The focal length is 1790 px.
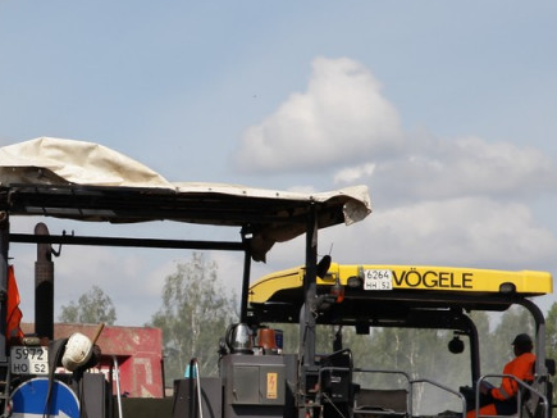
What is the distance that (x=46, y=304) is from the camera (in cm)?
1093

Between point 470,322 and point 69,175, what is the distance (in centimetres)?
580

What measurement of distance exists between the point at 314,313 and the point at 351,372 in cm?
136

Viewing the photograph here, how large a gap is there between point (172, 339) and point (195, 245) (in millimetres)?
49266

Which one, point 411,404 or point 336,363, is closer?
point 336,363

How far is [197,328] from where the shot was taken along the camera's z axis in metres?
55.7

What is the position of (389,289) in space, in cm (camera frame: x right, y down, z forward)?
(90, 65, 1465)

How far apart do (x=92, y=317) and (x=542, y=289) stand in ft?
110

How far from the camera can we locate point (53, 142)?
33.9 ft

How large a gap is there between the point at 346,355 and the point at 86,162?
303cm

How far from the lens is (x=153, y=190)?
410 inches

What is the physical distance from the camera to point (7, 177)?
10.2 m

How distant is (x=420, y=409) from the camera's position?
15.9m

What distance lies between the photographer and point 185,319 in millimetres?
60655

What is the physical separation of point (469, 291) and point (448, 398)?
6.04 ft

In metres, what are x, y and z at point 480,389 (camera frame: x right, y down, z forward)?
(1.57, 1.41, 14.13)

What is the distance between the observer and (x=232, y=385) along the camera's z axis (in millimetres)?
10438

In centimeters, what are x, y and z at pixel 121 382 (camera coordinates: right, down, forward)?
(-130, 143, 1471)

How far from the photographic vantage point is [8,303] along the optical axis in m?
10.3
